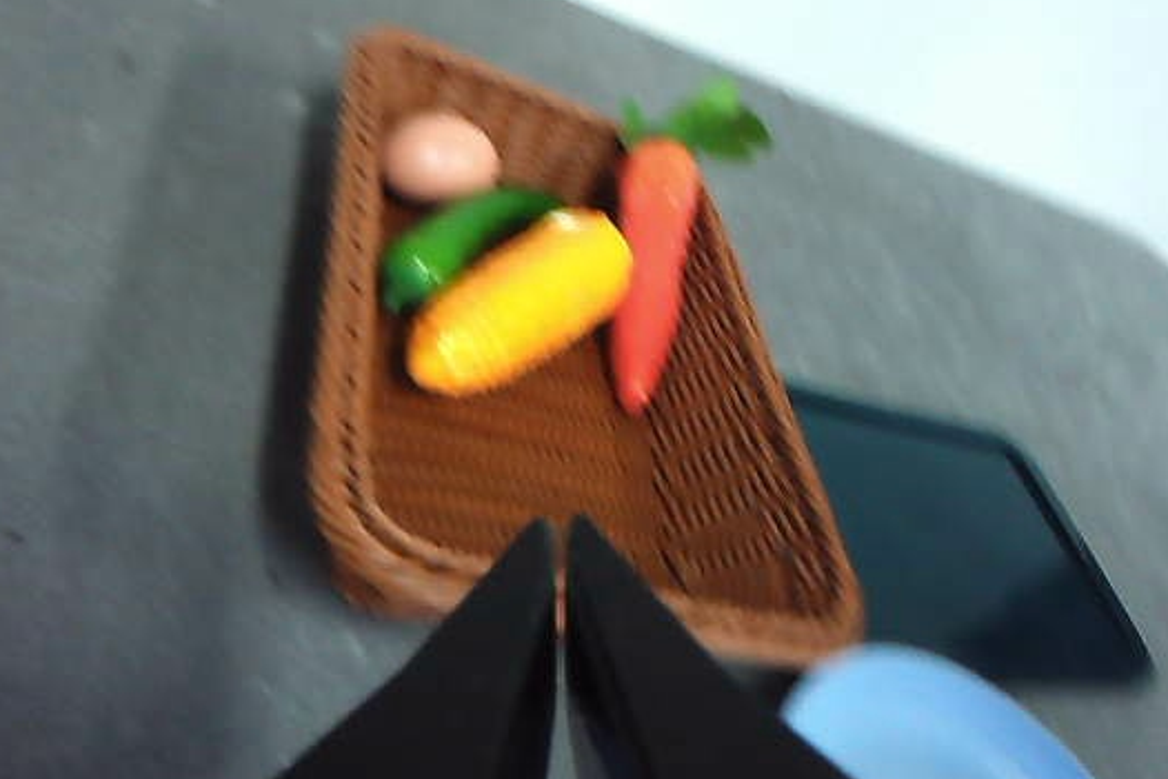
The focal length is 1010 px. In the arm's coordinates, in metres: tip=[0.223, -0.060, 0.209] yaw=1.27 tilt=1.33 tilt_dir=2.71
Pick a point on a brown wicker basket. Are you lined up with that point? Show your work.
Brown wicker basket: pixel (709, 502)
Spot straight below the gripper: below the image
Offset right in the image ≈ 0.149 m
Offset up in the image ≈ 0.202 m
Image right, in the arm's axes = (cos(yaw), sin(yaw)) = (cos(1.27), sin(1.27)) = (0.296, 0.955)
Image up, in the arm's axes = (-sin(yaw), cos(yaw)) = (-0.955, 0.296)
Move = offset right × image right + offset up × image up = 0.149 × (0.296, 0.955) + 0.202 × (-0.955, 0.296) = (-0.149, 0.202) m
Target = tip + move = (0.223, -0.060) + (-0.149, 0.202) = (0.074, 0.142) m
Distance to move = √((-0.149)² + 0.202²) = 0.251 m
Lined up (within 0.02 m)? 0.251 ≥ 0.02, so no
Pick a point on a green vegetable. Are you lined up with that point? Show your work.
Green vegetable: pixel (454, 240)
Spot straight below the gripper: below the image
Offset right in the image ≈ 0.019 m
Offset up in the image ≈ 0.278 m
Image right, in the arm's axes = (cos(yaw), sin(yaw)) = (cos(1.27), sin(1.27)) = (0.296, 0.955)
Image up, in the arm's axes = (-sin(yaw), cos(yaw)) = (-0.955, 0.296)
Move = offset right × image right + offset up × image up = 0.019 × (0.296, 0.955) + 0.278 × (-0.955, 0.296) = (-0.260, 0.100) m
Target = tip + move = (0.223, -0.060) + (-0.260, 0.100) = (-0.037, 0.040) m
Distance to move = √((-0.260)² + 0.100²) = 0.279 m
Lined up (within 0.02 m)? 0.279 ≥ 0.02, so no
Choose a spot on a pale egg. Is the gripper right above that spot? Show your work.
Pale egg: pixel (438, 158)
Spot straight below the gripper: below the image
Offset right in the image ≈ 0.005 m
Offset up in the image ≈ 0.326 m
Image right, in the arm's axes = (cos(yaw), sin(yaw)) = (cos(1.27), sin(1.27)) = (0.296, 0.955)
Image up, in the arm's axes = (-sin(yaw), cos(yaw)) = (-0.955, 0.296)
Move = offset right × image right + offset up × image up = 0.005 × (0.296, 0.955) + 0.326 × (-0.955, 0.296) = (-0.310, 0.101) m
Target = tip + move = (0.223, -0.060) + (-0.310, 0.101) = (-0.087, 0.041) m
Distance to move = √((-0.310)² + 0.101²) = 0.326 m
Lined up (within 0.02 m)? 0.326 ≥ 0.02, so no
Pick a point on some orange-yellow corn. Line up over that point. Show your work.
Orange-yellow corn: pixel (518, 296)
Spot straight below the gripper: below the image
Offset right in the image ≈ 0.046 m
Offset up in the image ≈ 0.241 m
Image right, in the arm's axes = (cos(yaw), sin(yaw)) = (cos(1.27), sin(1.27)) = (0.296, 0.955)
Image up, in the arm's axes = (-sin(yaw), cos(yaw)) = (-0.955, 0.296)
Move = offset right × image right + offset up × image up = 0.046 × (0.296, 0.955) + 0.241 × (-0.955, 0.296) = (-0.217, 0.115) m
Target = tip + move = (0.223, -0.060) + (-0.217, 0.115) = (0.006, 0.055) m
Distance to move = √((-0.217)² + 0.115²) = 0.246 m
Already lined up (within 0.02 m)? 0.246 ≥ 0.02, so no
